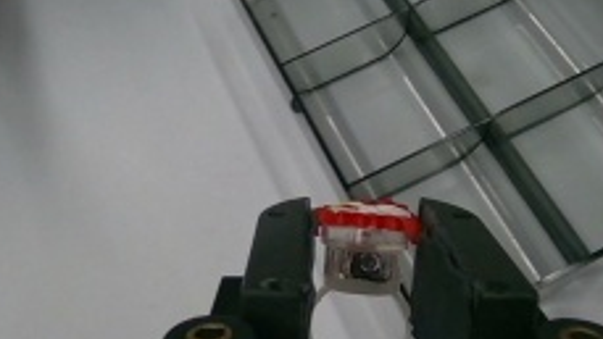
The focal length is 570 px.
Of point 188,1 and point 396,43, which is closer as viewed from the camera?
point 396,43

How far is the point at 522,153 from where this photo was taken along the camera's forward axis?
0.222 meters

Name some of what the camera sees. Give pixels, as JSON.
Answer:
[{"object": "toy ring", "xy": [362, 243]}]

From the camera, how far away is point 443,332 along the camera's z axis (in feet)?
0.258

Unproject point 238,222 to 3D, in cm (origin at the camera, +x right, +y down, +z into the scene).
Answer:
(-2.5, 2.1, 22.8)

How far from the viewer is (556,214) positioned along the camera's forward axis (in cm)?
20.1

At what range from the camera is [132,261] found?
0.745 feet

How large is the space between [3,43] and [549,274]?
0.888 ft

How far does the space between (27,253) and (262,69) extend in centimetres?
12.7

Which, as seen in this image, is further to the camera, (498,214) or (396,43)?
(396,43)

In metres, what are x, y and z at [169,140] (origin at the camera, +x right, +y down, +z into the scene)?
(-0.057, -0.012, 0.250)

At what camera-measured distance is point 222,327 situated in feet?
0.222

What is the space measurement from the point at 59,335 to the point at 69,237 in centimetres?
4.0

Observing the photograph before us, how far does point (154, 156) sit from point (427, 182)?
116 mm

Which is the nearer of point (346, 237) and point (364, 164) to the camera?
point (346, 237)

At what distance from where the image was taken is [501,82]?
0.237 m

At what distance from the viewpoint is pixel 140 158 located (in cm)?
24.7

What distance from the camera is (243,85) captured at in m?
0.257
